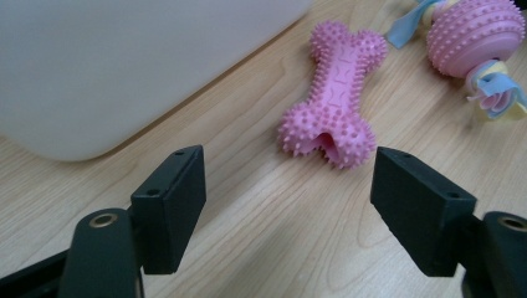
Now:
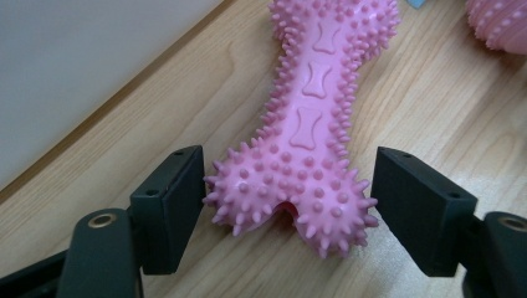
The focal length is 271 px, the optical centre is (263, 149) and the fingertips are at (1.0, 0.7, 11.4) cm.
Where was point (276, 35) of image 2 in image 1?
[313, 54]
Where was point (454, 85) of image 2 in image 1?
[421, 93]
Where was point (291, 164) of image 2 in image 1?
[328, 112]
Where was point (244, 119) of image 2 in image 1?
[292, 101]
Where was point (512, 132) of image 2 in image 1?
[456, 121]
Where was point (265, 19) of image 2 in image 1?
[303, 46]
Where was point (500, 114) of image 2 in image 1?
[448, 111]
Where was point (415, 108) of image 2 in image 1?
[397, 104]
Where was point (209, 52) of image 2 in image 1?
[269, 62]
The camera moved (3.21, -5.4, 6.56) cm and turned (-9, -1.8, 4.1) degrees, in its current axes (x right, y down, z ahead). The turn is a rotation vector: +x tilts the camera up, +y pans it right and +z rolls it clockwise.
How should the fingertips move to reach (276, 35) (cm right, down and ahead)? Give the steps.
Same point in image 1: (313, 54)
Lens distortion: small
Without the rotation = (313, 54) rotated by (9, 1.8, -4.1) degrees = (317, -2)
Parallax in x = 317 - 276 = 41 px
Pixels from centre = 317 - 263 = 54 px
Depth = (focal length × move right - pixels from centre × move ahead) / parallax = (271 × 3.21 - 54 × 6.56) / 41 = (869.91 - 354.24) / 41 = 515.67 / 41 = 12.6 cm
Right of the camera = (x - centre x) × depth / focal length = (276 - 263) × 12.6 / 271 = 0.6 cm
Down from the camera = (y - centre y) × depth / focal length = (35 - 149) × 12.6 / 271 = -5.3 cm
From the fingertips = (right, down, depth) - fingertips = (0.6, -5.3, 12.6) - (1.0, 0.7, 11.4) = (-0.4, -6.0, 1.2) cm
Between the fingers? no
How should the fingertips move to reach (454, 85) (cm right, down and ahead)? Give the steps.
Same point in image 1: (421, 93)
Lens distortion: small
Without the rotation = (421, 93) rotated by (9, 1.8, -4.1) degrees = (435, 33)
Parallax in y = 33 - 85 = -52 px
Pixels from centre = 33 - 149 = -116 px
Depth = (focal length × move down - pixels from centre × move ahead) / parallax = (271 × (-5.4) - (-116) × 6.56) / (-52) = (-1463.4 - (-760.96)) / (-52) = -702.44 / (-52) = 13.5 cm
Right of the camera = (x - centre x) × depth / focal length = (454 - 263) × 13.5 / 271 = 9.5 cm
Down from the camera = (y - centre y) × depth / focal length = (85 - 149) × 13.5 / 271 = -3.2 cm
From the fingertips = (right, down, depth) - fingertips = (9.5, -3.2, 13.5) - (1.0, 0.7, 11.4) = (8.5, -3.9, 2.1) cm
Between the fingers? no
